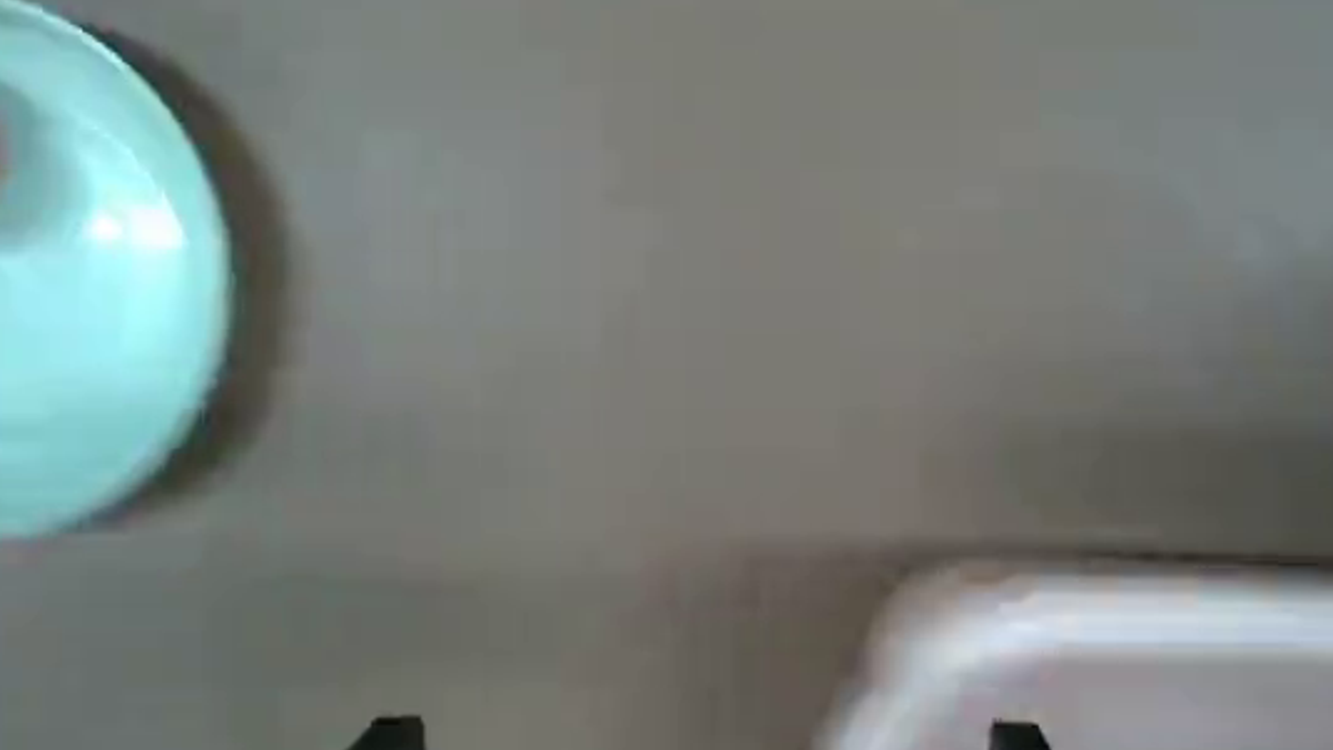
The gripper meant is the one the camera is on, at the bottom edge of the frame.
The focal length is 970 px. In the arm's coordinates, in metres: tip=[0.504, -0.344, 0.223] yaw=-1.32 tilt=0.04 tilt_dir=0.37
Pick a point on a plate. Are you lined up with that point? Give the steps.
Plate: at (93, 240)
Spot straight below the gripper: (755, 502)
Gap right in the image ≈ -0.252 m
Gap up in the image ≈ 0.104 m
Image right, in the arm's axes = (cos(yaw), sin(yaw)) = (cos(-1.32), sin(-1.32)) = (0.248, -0.969)
Image up, in the arm's axes = (-sin(yaw), cos(yaw)) = (0.969, 0.248)
Move = gap right × image right + gap up × image up = -0.252 × (0.248, -0.969) + 0.104 × (0.969, 0.248) = (0.038, 0.270) m
Goal = tip + move = (0.504, -0.344) + (0.038, 0.270) = (0.542, -0.074) m
Length of the move = √(0.038² + 0.270²) = 0.273 m
Lined up (within 0.02 m)? 0.273 ≥ 0.02, so no
